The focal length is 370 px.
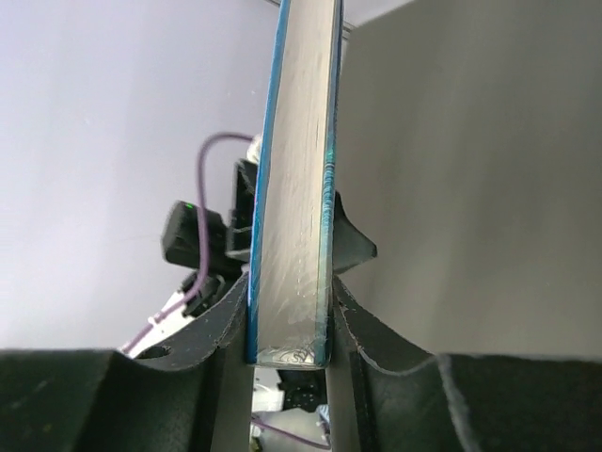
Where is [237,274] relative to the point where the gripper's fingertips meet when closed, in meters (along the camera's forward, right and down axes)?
(0.309, -0.075, 0.036)

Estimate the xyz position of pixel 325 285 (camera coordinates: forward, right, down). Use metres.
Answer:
(0.105, 0.007, 0.016)

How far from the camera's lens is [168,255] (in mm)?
422

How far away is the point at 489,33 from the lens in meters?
0.56

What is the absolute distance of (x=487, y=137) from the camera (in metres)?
0.53

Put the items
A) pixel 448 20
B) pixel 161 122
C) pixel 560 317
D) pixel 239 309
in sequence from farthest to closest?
pixel 161 122, pixel 448 20, pixel 560 317, pixel 239 309

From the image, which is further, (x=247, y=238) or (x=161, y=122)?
(x=161, y=122)

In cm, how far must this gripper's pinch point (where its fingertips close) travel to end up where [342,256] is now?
24.2

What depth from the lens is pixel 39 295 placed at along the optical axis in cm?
73.0

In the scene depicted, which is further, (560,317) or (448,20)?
(448,20)

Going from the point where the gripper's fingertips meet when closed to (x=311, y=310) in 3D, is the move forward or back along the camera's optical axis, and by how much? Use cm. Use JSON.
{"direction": "back", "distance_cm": 4.5}

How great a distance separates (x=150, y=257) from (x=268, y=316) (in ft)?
2.56

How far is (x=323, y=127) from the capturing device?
4.58 inches

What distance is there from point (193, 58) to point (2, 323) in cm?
65.1

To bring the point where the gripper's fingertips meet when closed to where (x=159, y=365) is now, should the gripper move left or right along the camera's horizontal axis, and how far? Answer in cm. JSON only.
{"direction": "left", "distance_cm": 2.0}

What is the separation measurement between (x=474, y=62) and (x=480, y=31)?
0.05 m

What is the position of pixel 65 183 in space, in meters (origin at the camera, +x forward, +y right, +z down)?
(0.713, -0.460, -0.090)

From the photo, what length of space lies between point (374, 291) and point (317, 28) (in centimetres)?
60.3

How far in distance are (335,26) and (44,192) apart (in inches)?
30.05

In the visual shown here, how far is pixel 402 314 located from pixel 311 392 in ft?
0.67

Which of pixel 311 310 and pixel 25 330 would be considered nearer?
pixel 311 310

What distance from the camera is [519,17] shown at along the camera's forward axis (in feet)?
1.71

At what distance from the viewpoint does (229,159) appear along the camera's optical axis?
0.85 m

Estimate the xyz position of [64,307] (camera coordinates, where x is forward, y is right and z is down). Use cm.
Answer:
(75.3, -48.8, 16.1)

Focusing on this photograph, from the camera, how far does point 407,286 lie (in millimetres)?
618

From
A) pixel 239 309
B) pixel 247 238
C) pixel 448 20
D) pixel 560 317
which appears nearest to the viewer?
pixel 239 309

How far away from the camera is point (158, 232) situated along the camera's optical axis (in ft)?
2.65
